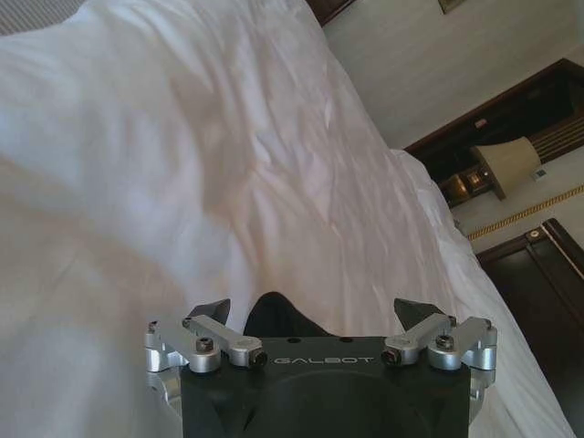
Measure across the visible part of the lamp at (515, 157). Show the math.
Real size ≈ 32.4 cm
Edge pixels: (489, 172), (534, 147)
Size in pixels = sqrt((534 - 489)^2 + (172 - 147)^2) = 51 px
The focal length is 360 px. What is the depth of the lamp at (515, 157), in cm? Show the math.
Distance from the camera = focal length * real size / size in pixels = 360 * 32.4 / 51 = 228.7 cm
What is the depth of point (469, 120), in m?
3.487
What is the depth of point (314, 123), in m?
0.564
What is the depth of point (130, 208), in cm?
19.6
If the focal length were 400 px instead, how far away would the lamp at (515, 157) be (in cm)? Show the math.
Distance from the camera = focal length * real size / size in pixels = 400 * 32.4 / 51 = 254.1 cm
